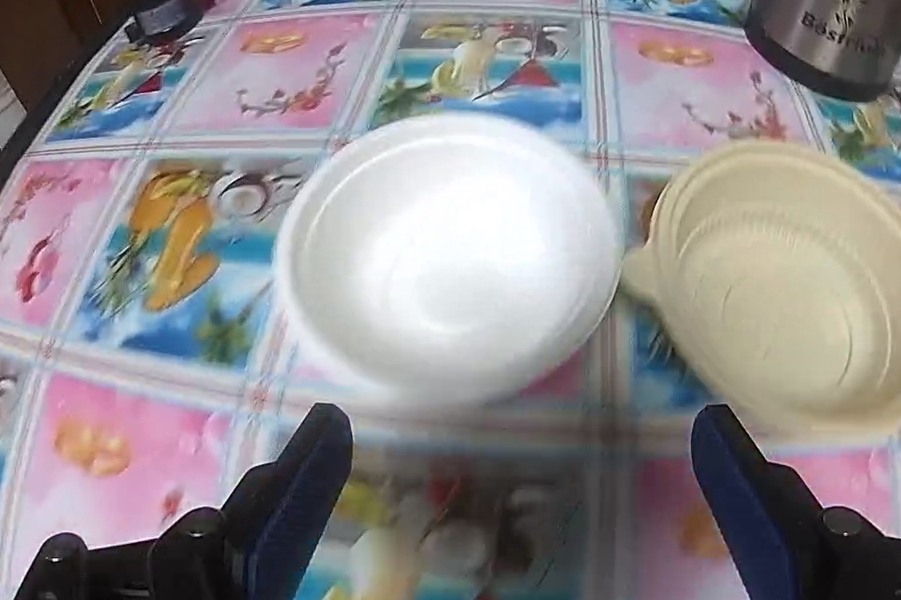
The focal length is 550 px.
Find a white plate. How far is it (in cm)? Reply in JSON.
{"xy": [450, 254], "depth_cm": 24.6}
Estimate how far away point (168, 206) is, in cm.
26.4
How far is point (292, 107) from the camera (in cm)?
30.7
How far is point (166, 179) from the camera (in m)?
0.275
